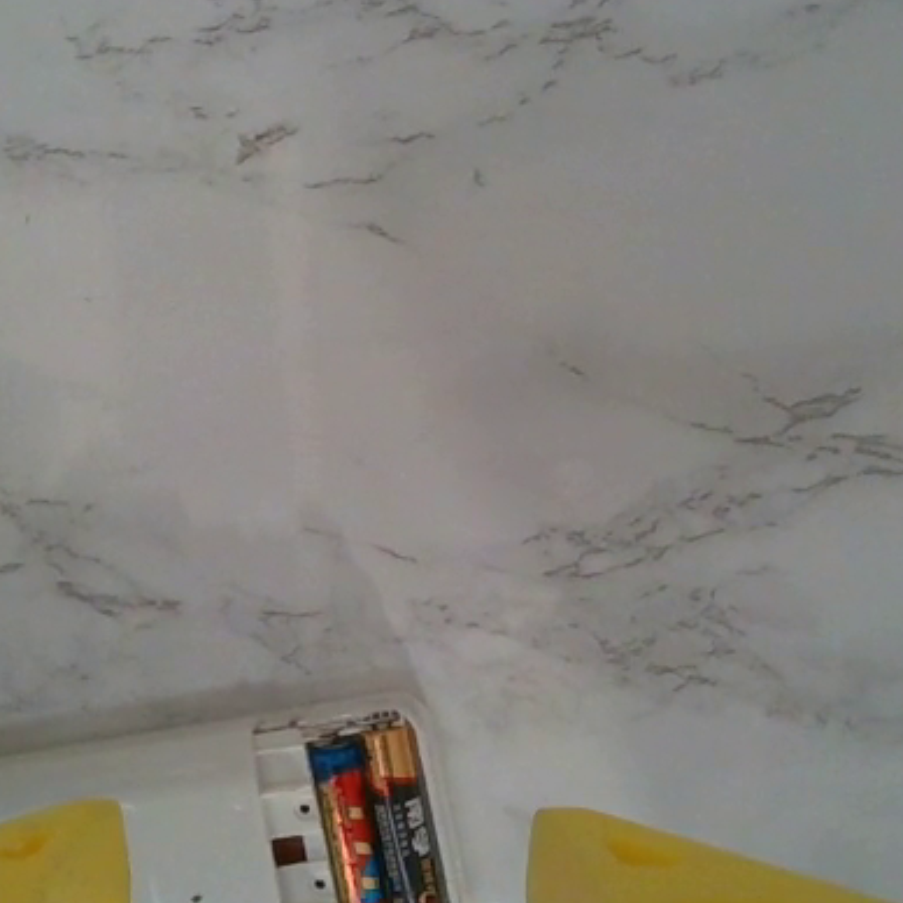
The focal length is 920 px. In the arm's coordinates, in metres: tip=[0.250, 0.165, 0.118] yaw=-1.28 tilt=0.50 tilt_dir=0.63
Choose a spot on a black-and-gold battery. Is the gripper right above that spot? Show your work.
Black-and-gold battery: pixel (399, 792)
Going straight down, the gripper lands at: (418, 684)
Error right in the picture ≈ -0.003 m
Error up in the picture ≈ -0.020 m
Picture right, in the arm's axes = (cos(yaw), sin(yaw)) = (cos(-1.28), sin(-1.28)) = (0.287, -0.958)
Picture up, in the arm's axes = (-sin(yaw), cos(yaw)) = (0.958, 0.287)
Move = error right × picture right + error up × picture up = -0.003 × (0.287, -0.958) + (-0.020) × (0.958, 0.287) = (-0.020, -0.003) m
Target = tip + move = (0.250, 0.165) + (-0.020, -0.003) = (0.230, 0.162) m
Length of the move = √((-0.020)² + (-0.003)²) = 0.02022 m
Lined up (within 0.02 m)? 0.02022 ≥ 0.02, so no
